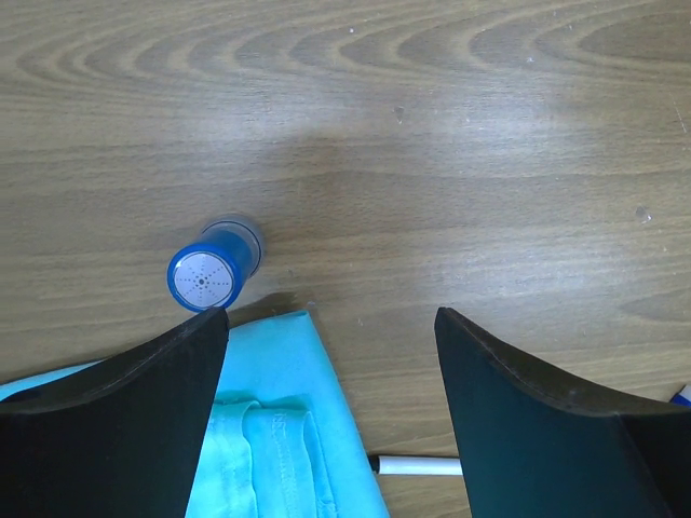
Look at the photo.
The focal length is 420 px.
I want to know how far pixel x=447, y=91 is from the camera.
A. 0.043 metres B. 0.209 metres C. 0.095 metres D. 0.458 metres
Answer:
B
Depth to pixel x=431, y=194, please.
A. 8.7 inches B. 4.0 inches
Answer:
A
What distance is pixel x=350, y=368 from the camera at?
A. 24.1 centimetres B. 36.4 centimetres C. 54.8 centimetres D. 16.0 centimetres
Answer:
A
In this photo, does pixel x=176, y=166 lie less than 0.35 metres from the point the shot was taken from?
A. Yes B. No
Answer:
A
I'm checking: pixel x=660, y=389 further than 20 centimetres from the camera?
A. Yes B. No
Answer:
A
